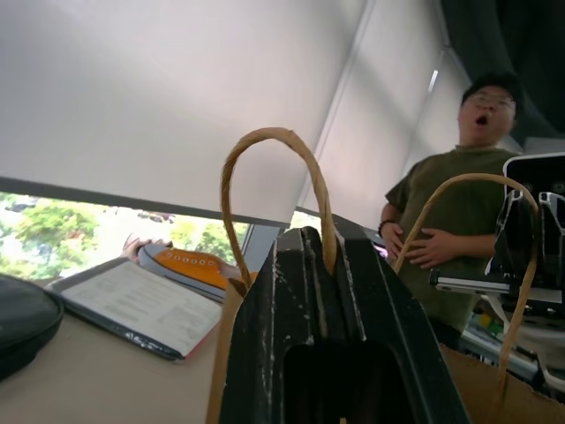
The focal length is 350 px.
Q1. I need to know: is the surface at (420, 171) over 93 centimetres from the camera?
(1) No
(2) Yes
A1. 2

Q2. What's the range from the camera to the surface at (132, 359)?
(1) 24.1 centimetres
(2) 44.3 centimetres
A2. 2

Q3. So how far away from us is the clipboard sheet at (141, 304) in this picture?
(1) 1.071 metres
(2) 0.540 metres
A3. 2

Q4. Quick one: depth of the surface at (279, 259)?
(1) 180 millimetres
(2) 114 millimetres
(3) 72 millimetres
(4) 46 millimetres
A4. 3

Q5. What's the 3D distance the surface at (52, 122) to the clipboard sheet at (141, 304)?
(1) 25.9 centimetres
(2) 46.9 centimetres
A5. 2

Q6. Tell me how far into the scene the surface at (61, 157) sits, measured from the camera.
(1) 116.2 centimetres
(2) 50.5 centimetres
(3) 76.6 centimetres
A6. 3

